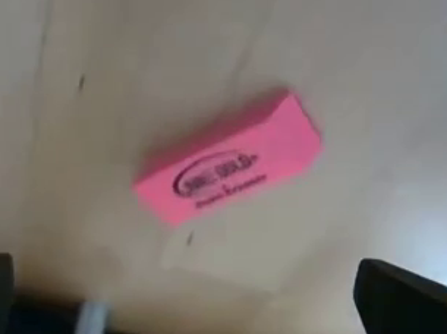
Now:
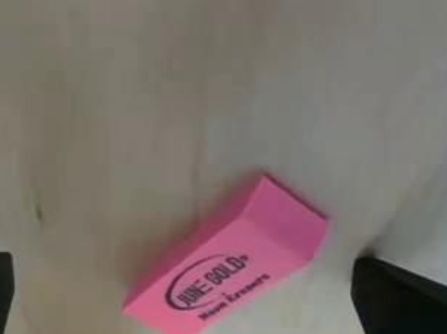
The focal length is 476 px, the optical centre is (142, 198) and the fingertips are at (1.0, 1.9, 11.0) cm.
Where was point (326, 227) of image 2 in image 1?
[321, 143]
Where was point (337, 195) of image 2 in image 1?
[338, 121]
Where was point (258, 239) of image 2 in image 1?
[271, 144]
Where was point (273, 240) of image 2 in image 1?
[284, 148]
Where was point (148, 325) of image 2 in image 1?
[146, 206]
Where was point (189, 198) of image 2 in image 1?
[221, 99]
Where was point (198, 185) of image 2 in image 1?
[233, 90]
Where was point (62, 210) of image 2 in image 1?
[99, 87]
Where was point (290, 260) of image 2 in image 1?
[291, 165]
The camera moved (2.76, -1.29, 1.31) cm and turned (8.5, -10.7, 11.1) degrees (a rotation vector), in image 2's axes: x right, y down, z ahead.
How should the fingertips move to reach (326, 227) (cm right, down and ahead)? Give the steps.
Same point in image 1: (321, 143)
Lens distortion: small
Without the rotation = (321, 143) rotated by (-8.5, 10.7, -11.1) degrees = (419, 167)
Disparity in x = 419 - 326 = 93 px
Pixels from centre = 419 - 142 = 277 px
Depth = (focal length * move right - pixels from centre * move ahead) / disparity = (476 * 2.76 - 277 * 1.31) / 93 = (1313.76 - 362.87) / 93 = 950.89 / 93 = 10.2 cm
Right of the camera = (x - centre x) * depth / focal length = (326 - 142) * 10.2 / 476 = 3.9 cm
Down from the camera = (y - centre y) * depth / focal length = (227 - 198) * 10.2 / 476 = 0.6 cm
From the fingertips = (right, down, depth) - fingertips = (3.9, 0.6, 10.2) - (1.0, 1.9, 11.0) = (2.9, -1.3, -0.8) cm
Between the fingers? maybe
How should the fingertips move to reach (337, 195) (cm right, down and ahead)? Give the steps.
Same point in image 1: (338, 121)
Lens distortion: small
Without the rotation = (338, 121) rotated by (-8.5, 10.7, -11.1) degrees = (432, 140)
Disparity in x = 432 - 337 = 95 px
Pixels from centre = 432 - 142 = 290 px
Depth = (focal length * move right - pixels from centre * move ahead) / disparity = (476 * 2.76 - 290 * 1.31) / 95 = (1313.76 - 379.9) / 95 = 933.86 / 95 = 9.8 cm
Right of the camera = (x - centre x) * depth / focal length = (337 - 142) * 9.8 / 476 = 4.0 cm
Down from the camera = (y - centre y) * depth / focal length = (195 - 198) * 9.8 / 476 = -0.1 cm
From the fingertips = (right, down, depth) - fingertips = (4.0, -0.1, 9.8) - (1.0, 1.9, 11.0) = (3.0, -2.0, -1.2) cm
Between the fingers? no
